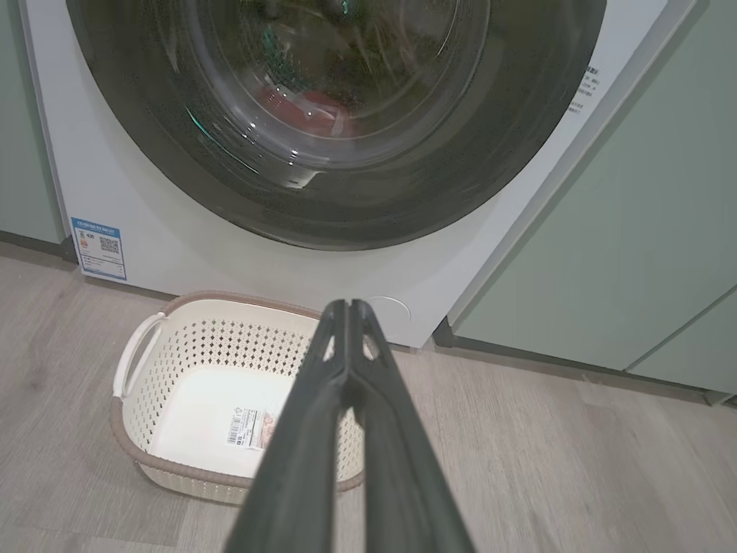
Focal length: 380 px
Prompt: Find the distance between the white washing machine at pixel [162, 238] and the camera. Use centimetres.
Response: ~54.1 centimetres.

Prompt: Find the distance between the cream basket at pixel [199, 346] and the camera. Use centimetres.
Response: ~54.8 centimetres.

Prompt: Find the distance between point [636, 528] and the camera. Use centimetres.
Response: ~65.1 centimetres.

Prompt: Find the distance between point [125, 49] and the camera. Use centimetres.
Response: ~34.4 centimetres.

Prompt: Find the distance between point [470, 247] and the camera. Use centimetres.
Response: ~54.6 centimetres.

Prompt: Find the distance between point [293, 283] and the camera. Use centimetres.
Response: ~60.2 centimetres.

